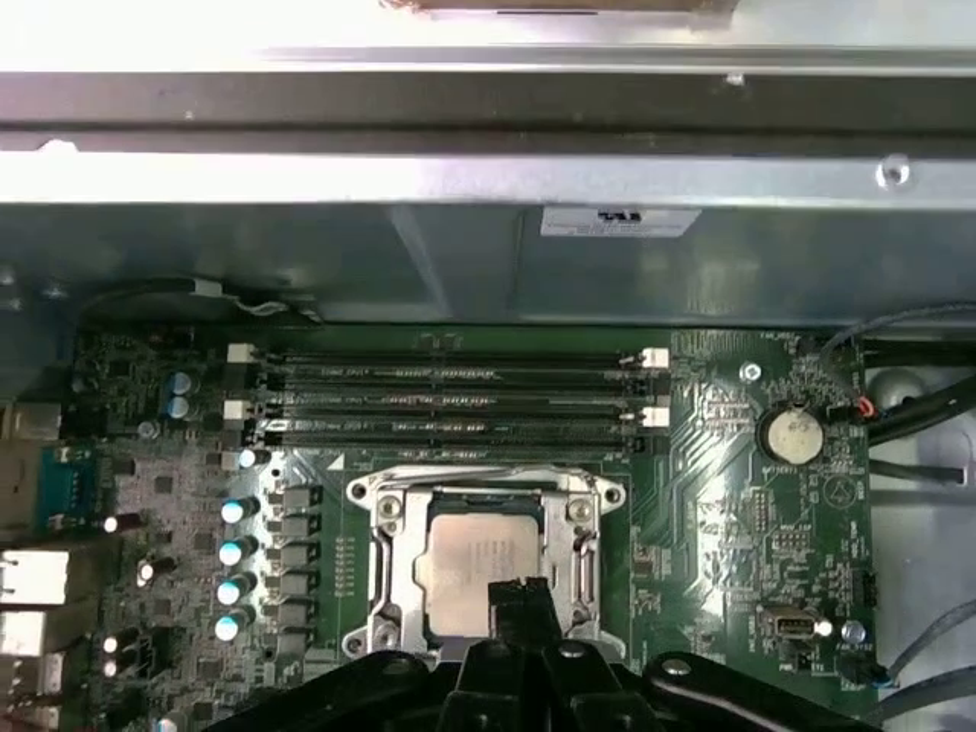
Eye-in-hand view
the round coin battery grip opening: 2.3 centimeters
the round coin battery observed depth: 21.9 centimeters
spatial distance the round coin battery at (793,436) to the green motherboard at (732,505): 3.3 centimeters
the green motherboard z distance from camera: 22.3 centimeters
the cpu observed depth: 21.5 centimeters
